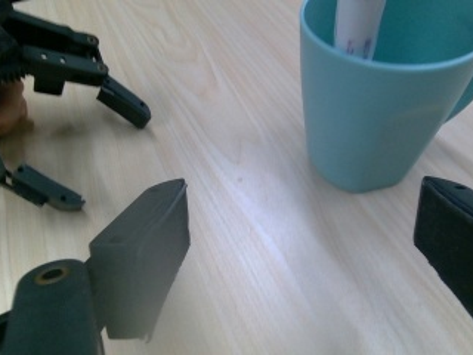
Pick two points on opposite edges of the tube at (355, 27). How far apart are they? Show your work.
Actual size ≈ 1.7 cm
Edges: (334, 26), (377, 29)
Size in the image = √((377 - 334)² + (29 - 26)²) = 43 px
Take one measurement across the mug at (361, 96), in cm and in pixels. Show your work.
Actual size ≈ 7.5 cm
Edges: (302, 96), (460, 96)
Size in the image = 460 - 302 = 158 px
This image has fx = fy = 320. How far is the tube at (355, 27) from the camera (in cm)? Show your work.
Depth = focal length × actual size / size in the image = 320 × 1.7 / 43 = 12.7 cm
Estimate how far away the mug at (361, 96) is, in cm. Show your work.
Depth = focal length × actual size / size in the image = 320 × 7.5 / 158 = 15.2 cm
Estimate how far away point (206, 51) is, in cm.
31.4
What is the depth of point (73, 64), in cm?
21.4
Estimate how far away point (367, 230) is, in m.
0.192
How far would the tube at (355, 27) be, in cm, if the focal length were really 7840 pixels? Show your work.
Depth = focal length × actual size / size in the image = 7840 × 1.7 / 43 = 310.0 cm
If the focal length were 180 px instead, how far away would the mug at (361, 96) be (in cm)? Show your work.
Depth = focal length × actual size / size in the image = 180 × 7.5 / 158 = 8.5 cm
